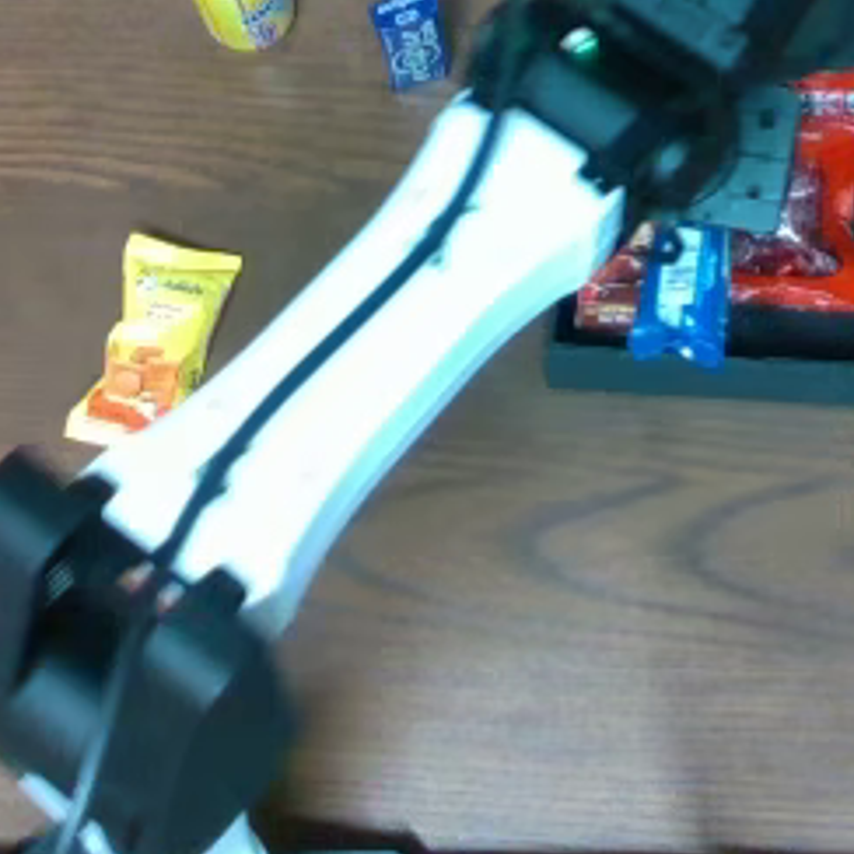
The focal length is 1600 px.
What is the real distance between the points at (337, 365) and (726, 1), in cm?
20.0
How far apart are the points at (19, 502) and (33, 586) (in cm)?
5.8
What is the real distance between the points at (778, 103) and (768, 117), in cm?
0.7
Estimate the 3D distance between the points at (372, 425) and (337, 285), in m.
0.045
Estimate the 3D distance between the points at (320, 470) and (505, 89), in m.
0.139
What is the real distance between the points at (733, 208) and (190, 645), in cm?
34.3
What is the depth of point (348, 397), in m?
0.461
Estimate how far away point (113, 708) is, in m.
0.427
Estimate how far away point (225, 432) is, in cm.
45.2
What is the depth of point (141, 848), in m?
0.451
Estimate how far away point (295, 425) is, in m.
0.455
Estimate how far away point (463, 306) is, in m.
0.480
